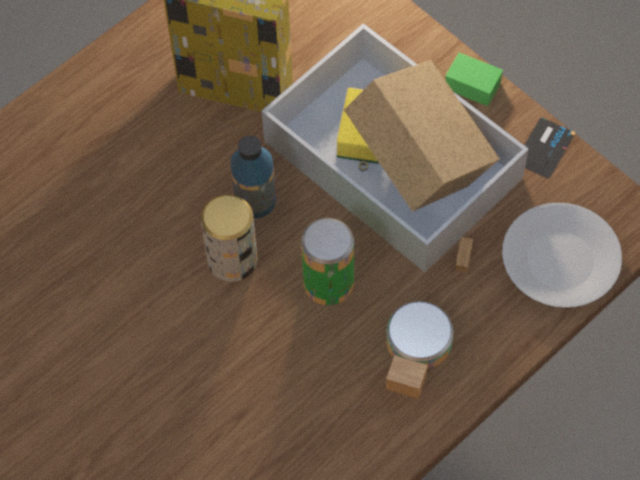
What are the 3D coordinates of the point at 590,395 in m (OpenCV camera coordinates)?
(0.462, 0.266, 2.738)

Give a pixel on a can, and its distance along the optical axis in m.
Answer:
[229,238], 2.014 m

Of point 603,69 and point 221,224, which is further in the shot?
point 603,69

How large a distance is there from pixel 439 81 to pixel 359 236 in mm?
234

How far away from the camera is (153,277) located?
83.60 inches

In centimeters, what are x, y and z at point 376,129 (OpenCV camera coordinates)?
(7.4, -14.4, 209.2)

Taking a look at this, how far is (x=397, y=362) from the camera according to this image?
6.635 feet

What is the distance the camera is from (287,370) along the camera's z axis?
205.5 centimetres

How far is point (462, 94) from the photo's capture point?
225.3cm

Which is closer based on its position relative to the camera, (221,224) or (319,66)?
(221,224)

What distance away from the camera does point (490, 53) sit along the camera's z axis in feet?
10.136

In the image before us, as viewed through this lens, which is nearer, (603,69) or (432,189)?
(432,189)

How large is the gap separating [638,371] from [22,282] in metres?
1.150

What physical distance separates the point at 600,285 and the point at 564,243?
81 mm

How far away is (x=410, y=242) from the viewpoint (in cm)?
208.9

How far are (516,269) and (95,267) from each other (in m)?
0.558

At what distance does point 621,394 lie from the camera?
8.984 ft

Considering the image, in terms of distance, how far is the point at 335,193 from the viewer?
2.164 m
